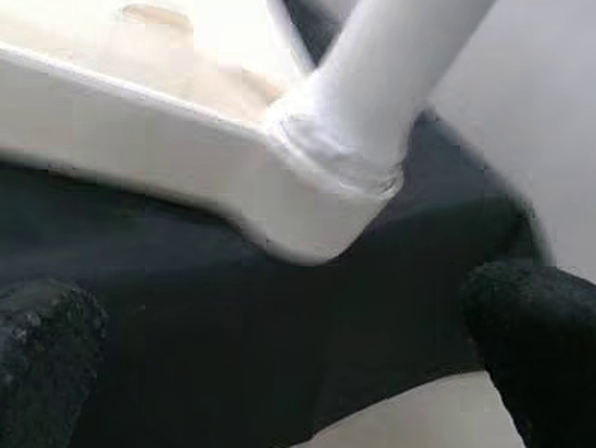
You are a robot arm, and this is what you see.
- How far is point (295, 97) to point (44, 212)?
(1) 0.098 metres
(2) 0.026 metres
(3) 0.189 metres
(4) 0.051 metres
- 1
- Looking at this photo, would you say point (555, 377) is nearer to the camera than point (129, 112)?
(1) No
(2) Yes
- 2
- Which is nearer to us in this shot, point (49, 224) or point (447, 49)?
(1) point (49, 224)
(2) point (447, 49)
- 1
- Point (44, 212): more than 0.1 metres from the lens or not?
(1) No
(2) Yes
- 2
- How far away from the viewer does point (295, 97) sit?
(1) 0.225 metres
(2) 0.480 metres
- 1
